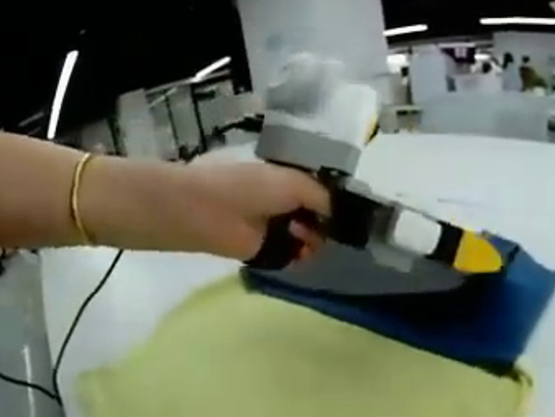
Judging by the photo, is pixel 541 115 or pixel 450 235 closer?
pixel 450 235

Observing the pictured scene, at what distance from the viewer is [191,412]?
237 millimetres

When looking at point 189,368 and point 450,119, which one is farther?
point 450,119

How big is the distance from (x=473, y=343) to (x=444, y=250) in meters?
0.090

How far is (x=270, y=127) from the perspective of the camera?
209mm

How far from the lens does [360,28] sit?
3.244 meters

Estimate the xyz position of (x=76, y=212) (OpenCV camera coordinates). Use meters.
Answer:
(-0.130, -0.006, 0.199)

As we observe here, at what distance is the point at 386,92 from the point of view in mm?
2839

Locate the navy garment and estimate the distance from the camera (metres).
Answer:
(467, 302), 0.260 metres

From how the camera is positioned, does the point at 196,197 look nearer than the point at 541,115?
Yes

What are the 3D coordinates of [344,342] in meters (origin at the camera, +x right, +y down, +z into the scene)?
(0.053, 0.109, 0.266)

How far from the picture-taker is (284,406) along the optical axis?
0.220 metres

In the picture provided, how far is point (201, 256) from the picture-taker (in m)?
0.533

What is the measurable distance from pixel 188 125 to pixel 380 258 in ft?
19.189

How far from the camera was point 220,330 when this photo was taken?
32.9 centimetres

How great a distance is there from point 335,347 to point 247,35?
3.902 m

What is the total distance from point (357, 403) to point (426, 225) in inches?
5.02

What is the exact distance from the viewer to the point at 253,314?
341 mm
